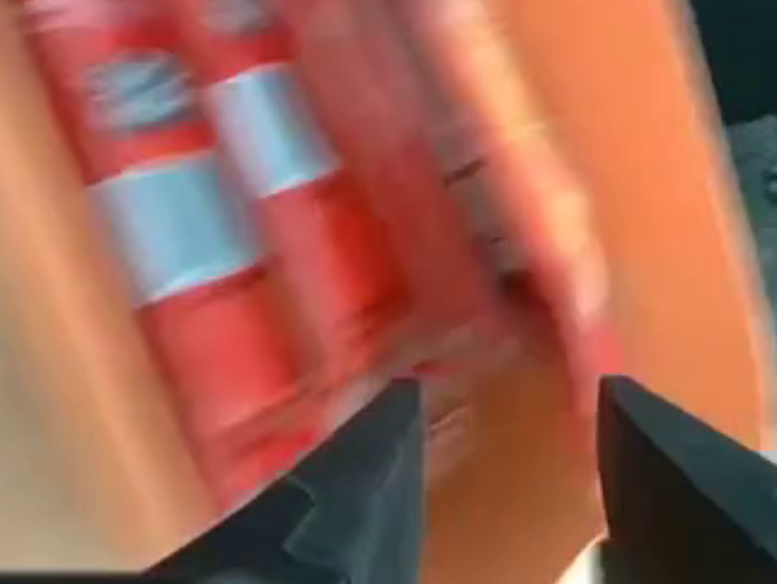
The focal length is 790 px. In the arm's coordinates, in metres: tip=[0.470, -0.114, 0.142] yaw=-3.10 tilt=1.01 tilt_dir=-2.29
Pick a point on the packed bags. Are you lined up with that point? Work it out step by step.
Packed bags: pixel (199, 245)
Where the gripper would land if it went straight down: (199, 441)
Offset right in the picture ≈ -0.005 m
Offset up in the picture ≈ 0.041 m
Picture right, in the arm's axes = (cos(yaw), sin(yaw)) = (cos(-3.10), sin(-3.10)) = (-0.999, -0.042)
Picture up, in the arm's axes = (-sin(yaw), cos(yaw)) = (0.042, -0.999)
Move = offset right × picture right + offset up × picture up = -0.005 × (-0.999, -0.042) + 0.041 × (0.042, -0.999) = (0.007, -0.041) m
Target = tip + move = (0.470, -0.114) + (0.007, -0.041) = (0.477, -0.155) m
Length of the move = √(0.007² + (-0.041)²) = 0.042 m
Lined up (within 0.02 m)? 0.042 ≥ 0.02, so no
